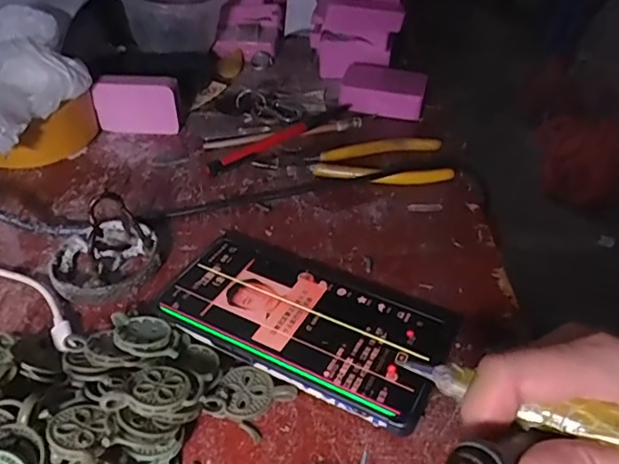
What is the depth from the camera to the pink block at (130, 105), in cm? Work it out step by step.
Opposite edges: (93, 104), (180, 104)
True size across the line of sight: about 7.6 cm
Size in pixels = 180 - 93 = 87 px
Focal length: about 540 px
Depth = focal length * true size / size in pixels = 540 * 7.6 / 87 = 47.2 cm
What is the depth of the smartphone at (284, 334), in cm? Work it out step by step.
Opposite edges: (173, 281), (432, 387)
True size across the line of sight: about 16.0 cm
Size in pixels = sqrt((432 - 173)^2 + (387 - 281)^2) = 280 px
Depth = focal length * true size / size in pixels = 540 * 16.0 / 280 = 30.9 cm
